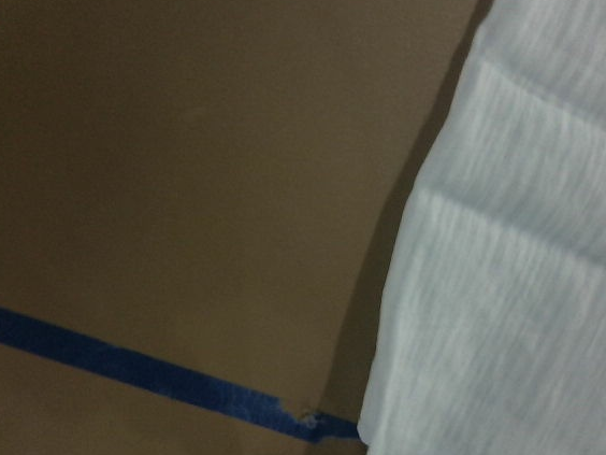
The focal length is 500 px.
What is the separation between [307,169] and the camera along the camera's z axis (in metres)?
0.150

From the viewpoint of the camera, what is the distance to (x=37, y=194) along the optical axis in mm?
140

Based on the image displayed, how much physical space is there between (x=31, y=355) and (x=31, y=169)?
0.053 meters

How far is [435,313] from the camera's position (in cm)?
15.7

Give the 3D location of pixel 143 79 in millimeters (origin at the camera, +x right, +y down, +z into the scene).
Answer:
(-46, -42, 142)

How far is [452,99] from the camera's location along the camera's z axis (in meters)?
0.155

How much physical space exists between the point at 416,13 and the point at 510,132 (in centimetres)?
4.7

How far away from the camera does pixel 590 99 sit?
0.161 meters

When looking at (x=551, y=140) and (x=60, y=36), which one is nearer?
(x=60, y=36)

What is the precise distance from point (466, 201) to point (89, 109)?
0.378ft

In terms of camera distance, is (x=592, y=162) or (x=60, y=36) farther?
(x=592, y=162)

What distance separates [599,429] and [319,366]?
0.323 feet

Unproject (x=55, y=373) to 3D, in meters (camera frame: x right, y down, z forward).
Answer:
(-0.071, 0.042, 0.143)

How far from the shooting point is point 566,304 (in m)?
0.164

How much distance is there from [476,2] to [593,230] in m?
0.082

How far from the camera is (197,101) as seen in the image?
0.474ft

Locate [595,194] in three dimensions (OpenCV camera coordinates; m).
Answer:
(0.095, -0.011, 0.163)

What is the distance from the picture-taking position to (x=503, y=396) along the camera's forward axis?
0.162 metres

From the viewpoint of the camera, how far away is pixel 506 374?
6.38 inches

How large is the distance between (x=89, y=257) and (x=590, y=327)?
0.523ft

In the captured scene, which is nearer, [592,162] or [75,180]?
[75,180]
